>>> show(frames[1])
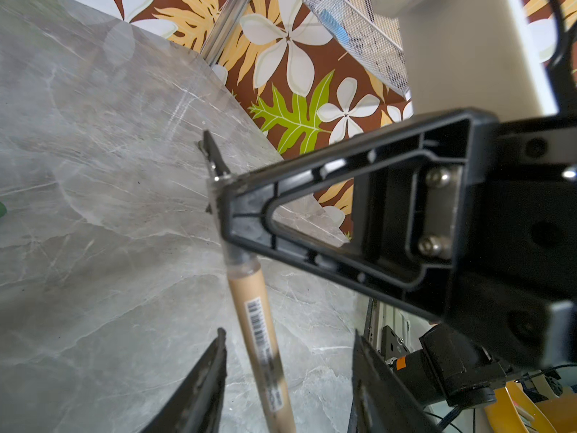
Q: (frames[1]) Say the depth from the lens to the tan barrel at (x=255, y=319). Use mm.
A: About 82 millimeters
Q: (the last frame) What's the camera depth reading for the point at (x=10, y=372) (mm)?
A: About 142 millimeters
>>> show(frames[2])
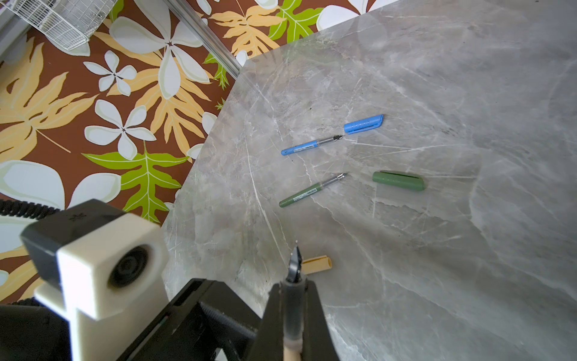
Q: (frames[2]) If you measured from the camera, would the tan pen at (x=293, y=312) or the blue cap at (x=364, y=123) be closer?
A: The tan pen
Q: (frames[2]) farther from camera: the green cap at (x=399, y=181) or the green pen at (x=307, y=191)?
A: The green pen
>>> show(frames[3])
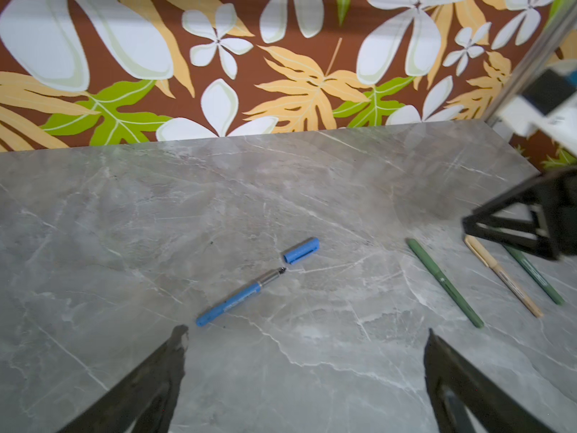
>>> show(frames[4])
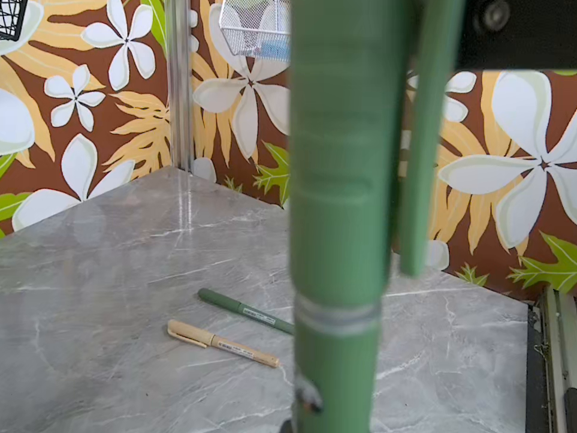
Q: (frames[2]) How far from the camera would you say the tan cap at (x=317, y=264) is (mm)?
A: About 265 millimeters
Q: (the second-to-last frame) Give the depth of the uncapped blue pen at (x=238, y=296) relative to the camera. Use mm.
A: About 303 millimeters
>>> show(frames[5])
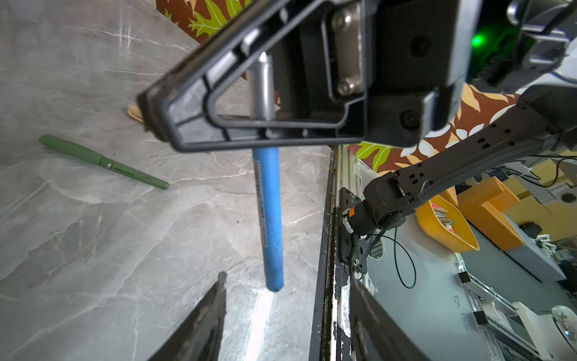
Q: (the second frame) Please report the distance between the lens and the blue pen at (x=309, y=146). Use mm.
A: About 362 millimeters
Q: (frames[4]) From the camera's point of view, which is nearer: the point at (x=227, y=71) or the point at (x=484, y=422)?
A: The point at (x=484, y=422)
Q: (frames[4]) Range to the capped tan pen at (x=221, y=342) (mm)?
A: About 469 millimeters
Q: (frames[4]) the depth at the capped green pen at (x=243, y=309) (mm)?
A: About 517 millimeters
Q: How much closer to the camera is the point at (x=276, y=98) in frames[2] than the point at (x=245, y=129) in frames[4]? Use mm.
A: 299 millimeters
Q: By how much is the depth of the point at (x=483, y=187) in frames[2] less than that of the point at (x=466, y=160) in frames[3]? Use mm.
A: 316 millimeters
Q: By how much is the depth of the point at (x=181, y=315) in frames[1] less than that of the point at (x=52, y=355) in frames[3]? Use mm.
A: 40 millimeters
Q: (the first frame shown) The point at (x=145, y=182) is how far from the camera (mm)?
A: About 283 millimeters
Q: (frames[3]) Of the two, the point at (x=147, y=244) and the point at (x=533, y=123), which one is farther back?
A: The point at (x=147, y=244)
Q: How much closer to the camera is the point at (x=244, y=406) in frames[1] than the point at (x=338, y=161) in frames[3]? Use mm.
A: 261 millimeters
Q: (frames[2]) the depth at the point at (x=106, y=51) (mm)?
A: About 495 millimeters
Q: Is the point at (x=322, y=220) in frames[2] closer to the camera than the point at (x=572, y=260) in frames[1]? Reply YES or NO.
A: NO
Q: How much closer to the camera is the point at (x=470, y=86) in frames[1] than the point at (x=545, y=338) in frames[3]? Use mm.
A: 221 millimeters
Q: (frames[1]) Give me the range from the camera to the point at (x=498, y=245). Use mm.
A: About 74 millimeters
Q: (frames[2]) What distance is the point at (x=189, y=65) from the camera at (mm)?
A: About 644 millimeters
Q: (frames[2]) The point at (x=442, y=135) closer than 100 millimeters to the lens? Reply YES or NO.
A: NO
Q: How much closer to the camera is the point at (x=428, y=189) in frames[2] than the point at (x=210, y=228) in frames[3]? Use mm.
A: 131 millimeters
